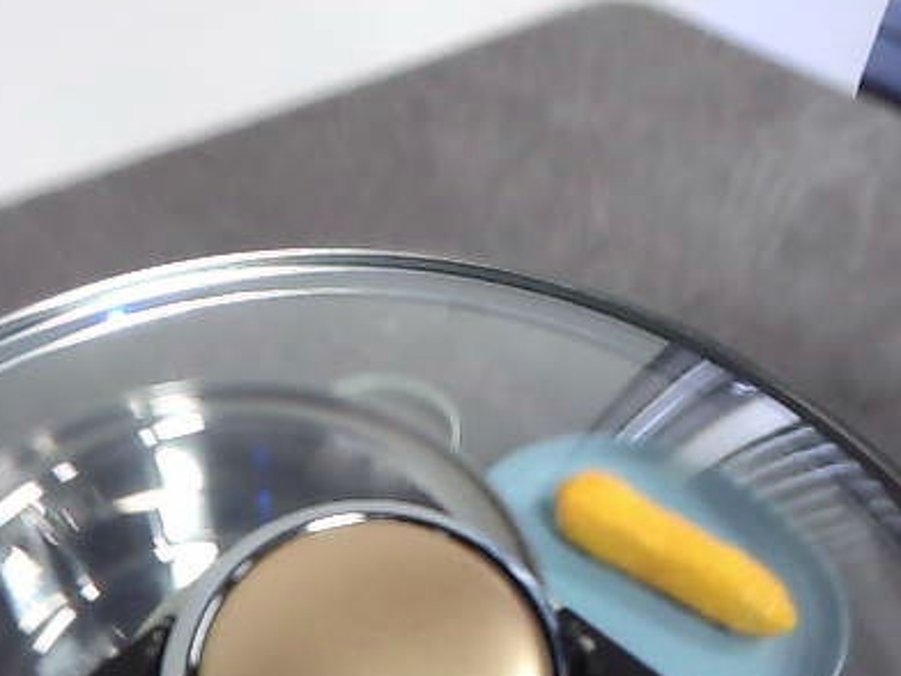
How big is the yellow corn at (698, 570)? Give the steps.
Physical size ≈ 13.6 cm
Opposite edges: (559, 489), (793, 626)
Size in pixels = √((793 − 559)² + (626 − 489)²) = 271 px
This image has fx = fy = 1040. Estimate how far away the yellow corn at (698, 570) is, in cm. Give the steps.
Depth = focal length × physical size / size in pixels = 1040 × 13.6 / 271 = 52.2 cm
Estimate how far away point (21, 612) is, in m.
0.17
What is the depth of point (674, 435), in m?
0.18
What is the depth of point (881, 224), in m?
0.80
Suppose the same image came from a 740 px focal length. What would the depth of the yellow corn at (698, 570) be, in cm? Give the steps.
Depth = focal length × physical size / size in pixels = 740 × 13.6 / 271 = 37.1 cm
